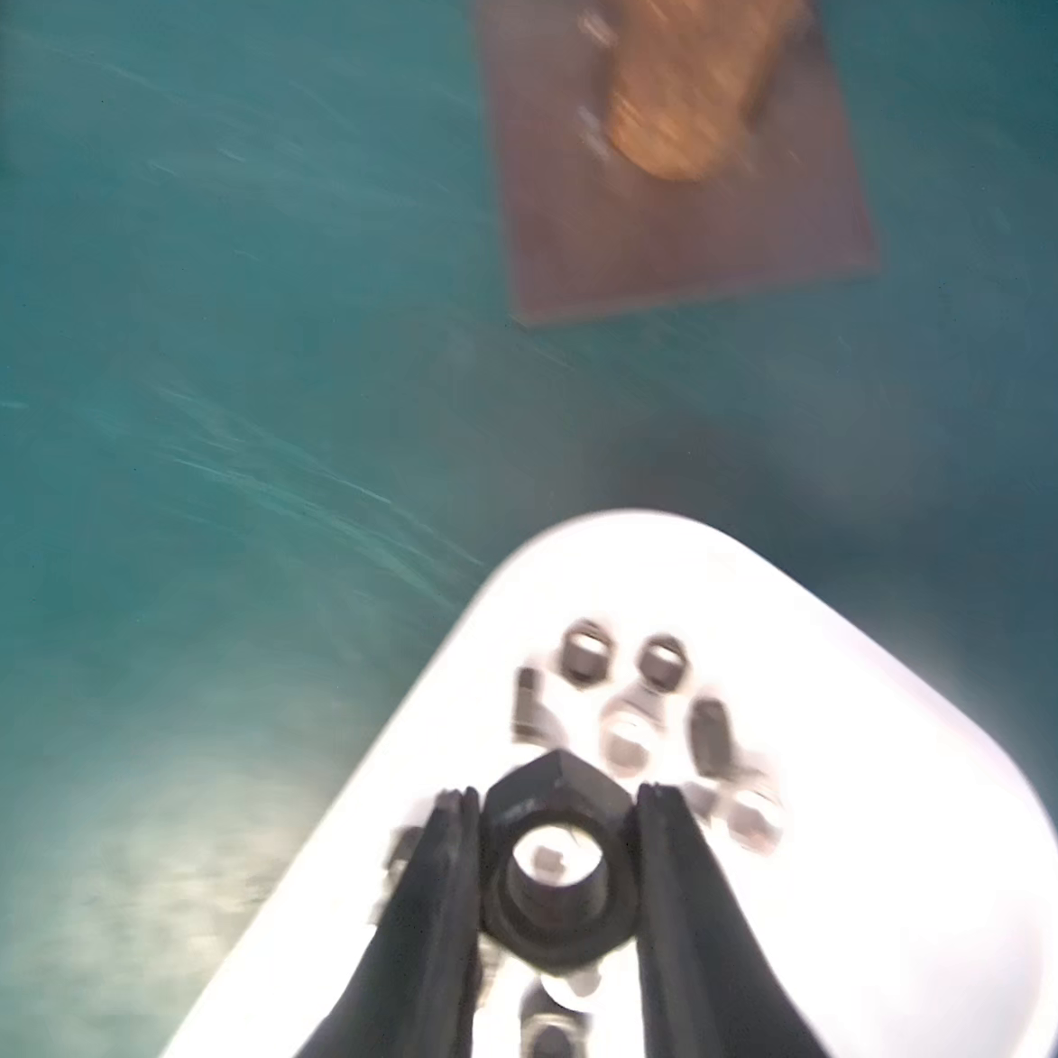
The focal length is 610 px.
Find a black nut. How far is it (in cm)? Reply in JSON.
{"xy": [561, 928], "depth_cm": 8.5}
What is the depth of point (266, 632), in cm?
22.1
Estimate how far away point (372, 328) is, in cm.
23.9
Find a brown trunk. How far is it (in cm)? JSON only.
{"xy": [699, 26], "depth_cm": 17.0}
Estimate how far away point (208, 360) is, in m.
0.236
